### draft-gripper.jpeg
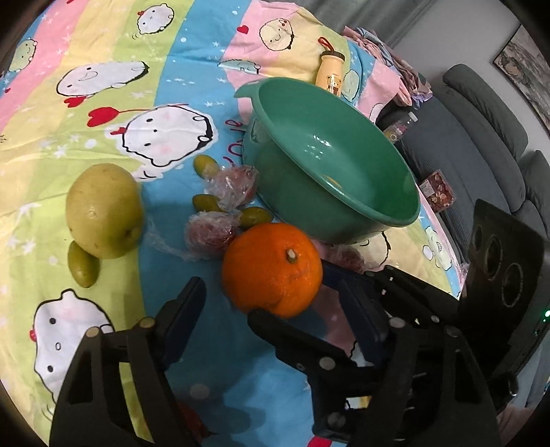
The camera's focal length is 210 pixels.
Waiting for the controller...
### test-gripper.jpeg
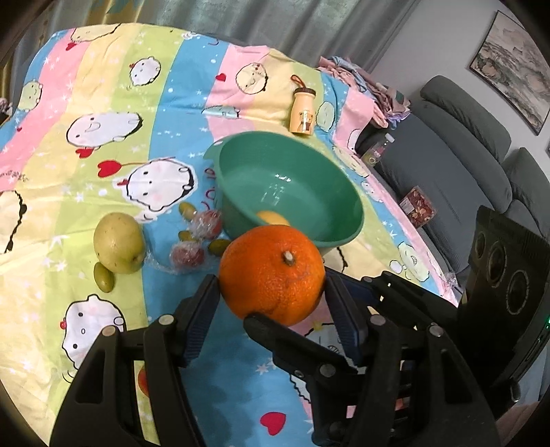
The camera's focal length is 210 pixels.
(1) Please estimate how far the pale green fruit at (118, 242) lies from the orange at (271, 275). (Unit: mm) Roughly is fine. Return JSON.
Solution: {"answer_mm": 140}
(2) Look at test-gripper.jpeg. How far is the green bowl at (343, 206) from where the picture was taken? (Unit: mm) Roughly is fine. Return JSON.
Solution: {"answer_mm": 310}
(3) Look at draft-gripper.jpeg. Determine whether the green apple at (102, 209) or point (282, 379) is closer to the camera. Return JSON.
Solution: {"answer": "green apple at (102, 209)"}
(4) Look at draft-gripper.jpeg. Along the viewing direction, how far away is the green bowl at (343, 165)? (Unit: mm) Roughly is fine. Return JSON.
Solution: {"answer_mm": 286}
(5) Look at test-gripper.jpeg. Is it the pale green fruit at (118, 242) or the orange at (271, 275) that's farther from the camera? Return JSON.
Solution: {"answer": "pale green fruit"}
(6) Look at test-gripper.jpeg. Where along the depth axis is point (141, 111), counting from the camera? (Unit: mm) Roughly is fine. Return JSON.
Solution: {"answer_mm": 353}
